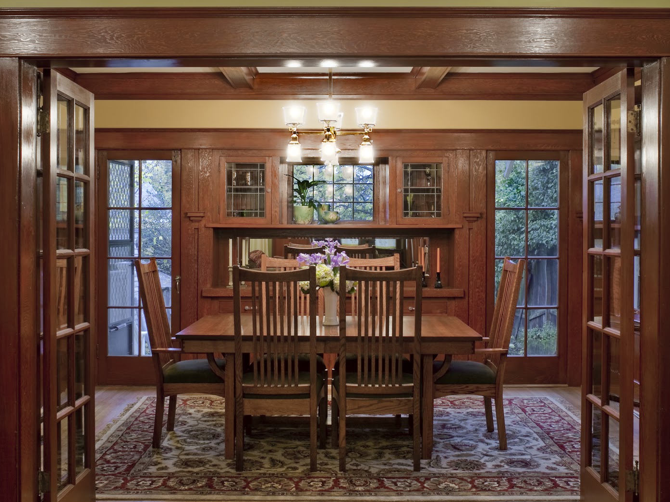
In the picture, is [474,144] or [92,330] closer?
[92,330]

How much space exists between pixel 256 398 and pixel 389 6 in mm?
2101

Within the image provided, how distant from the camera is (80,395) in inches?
112

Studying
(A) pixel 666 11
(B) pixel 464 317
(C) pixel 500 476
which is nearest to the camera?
(A) pixel 666 11

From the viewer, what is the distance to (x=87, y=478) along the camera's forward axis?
9.65 ft

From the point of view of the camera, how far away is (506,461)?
3.75 meters

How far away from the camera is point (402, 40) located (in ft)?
8.22

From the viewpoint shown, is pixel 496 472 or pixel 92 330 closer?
pixel 92 330

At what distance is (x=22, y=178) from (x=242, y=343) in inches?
59.0

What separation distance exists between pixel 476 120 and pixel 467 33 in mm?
3172

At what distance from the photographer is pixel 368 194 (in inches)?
228

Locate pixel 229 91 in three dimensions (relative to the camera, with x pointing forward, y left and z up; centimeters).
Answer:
(523, 82, 125)

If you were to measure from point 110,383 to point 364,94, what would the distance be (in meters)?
3.21

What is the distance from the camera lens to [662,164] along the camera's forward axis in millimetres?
2458

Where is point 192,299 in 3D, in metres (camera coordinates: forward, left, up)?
(5.54, 1.18, -0.40)

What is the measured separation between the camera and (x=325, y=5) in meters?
2.50

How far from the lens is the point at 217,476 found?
3492mm

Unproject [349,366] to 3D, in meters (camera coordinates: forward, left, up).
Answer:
(4.34, -0.09, -0.75)

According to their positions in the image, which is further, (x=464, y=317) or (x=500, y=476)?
(x=464, y=317)

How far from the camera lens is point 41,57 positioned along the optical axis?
250 centimetres

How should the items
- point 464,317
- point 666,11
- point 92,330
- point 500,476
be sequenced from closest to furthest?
point 666,11, point 92,330, point 500,476, point 464,317

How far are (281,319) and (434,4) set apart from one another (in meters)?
1.76

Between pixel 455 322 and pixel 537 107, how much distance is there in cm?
235
